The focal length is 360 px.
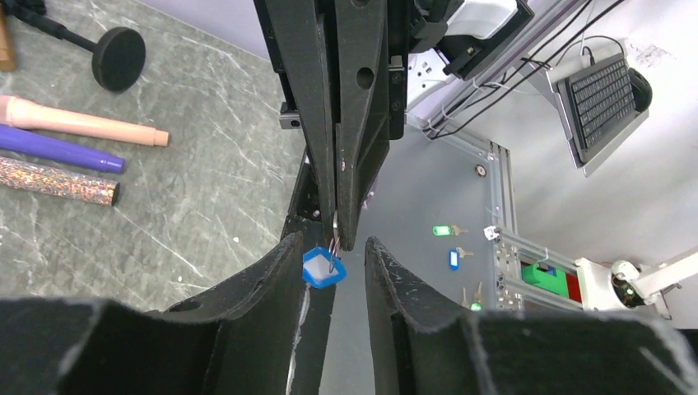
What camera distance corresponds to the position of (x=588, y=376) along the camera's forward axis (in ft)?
0.100

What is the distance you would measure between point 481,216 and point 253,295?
888 mm

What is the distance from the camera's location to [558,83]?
0.573 meters

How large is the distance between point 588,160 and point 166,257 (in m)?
0.705

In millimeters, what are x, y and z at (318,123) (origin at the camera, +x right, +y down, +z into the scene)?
(-14, -36, 167)

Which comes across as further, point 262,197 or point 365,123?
point 262,197

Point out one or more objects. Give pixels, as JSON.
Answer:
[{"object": "keyring", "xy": [323, 268]}]

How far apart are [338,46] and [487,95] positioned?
732 millimetres

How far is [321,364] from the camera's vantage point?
575 mm

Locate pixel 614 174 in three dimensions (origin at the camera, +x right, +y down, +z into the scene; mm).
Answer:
(960, -93, 1267)

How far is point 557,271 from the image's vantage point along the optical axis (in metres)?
0.924

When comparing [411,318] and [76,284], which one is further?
[76,284]

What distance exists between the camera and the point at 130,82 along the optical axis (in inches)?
24.73

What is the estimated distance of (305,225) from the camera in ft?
2.211

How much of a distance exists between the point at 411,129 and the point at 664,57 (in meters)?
0.635

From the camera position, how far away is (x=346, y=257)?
2.221ft

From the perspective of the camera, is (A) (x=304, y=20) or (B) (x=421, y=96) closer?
(A) (x=304, y=20)

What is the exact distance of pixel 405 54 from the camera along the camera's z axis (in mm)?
192
